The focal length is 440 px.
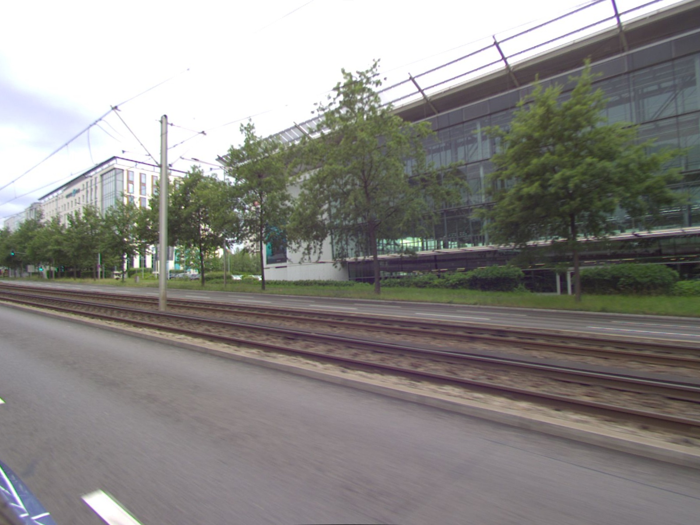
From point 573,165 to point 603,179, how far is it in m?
2.53

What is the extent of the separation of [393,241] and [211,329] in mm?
16453

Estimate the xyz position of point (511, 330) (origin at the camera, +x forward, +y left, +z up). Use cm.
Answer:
(1105, -410, -166)

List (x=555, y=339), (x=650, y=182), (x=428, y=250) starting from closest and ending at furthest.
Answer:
1. (x=555, y=339)
2. (x=650, y=182)
3. (x=428, y=250)

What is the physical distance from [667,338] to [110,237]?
59.8m

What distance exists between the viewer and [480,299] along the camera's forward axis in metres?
24.4

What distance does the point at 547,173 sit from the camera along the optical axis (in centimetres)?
1880

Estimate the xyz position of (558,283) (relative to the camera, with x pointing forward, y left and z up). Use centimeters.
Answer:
(3357, -1605, -157)

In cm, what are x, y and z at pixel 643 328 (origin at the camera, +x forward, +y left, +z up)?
(1315, -885, -193)

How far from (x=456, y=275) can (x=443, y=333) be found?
2145 centimetres

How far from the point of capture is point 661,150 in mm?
17492

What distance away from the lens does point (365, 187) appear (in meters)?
28.2

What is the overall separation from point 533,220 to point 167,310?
16.0m

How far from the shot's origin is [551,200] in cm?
1925

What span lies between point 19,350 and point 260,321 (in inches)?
243

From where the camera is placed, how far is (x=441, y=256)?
4026cm

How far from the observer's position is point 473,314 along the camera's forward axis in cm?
1785

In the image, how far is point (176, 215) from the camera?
41555 mm

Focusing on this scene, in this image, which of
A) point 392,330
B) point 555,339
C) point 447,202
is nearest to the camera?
point 555,339

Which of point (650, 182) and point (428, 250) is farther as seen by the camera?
point (428, 250)

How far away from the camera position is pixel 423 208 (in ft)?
88.3

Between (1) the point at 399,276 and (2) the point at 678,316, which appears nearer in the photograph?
(2) the point at 678,316

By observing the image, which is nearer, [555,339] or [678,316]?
[555,339]
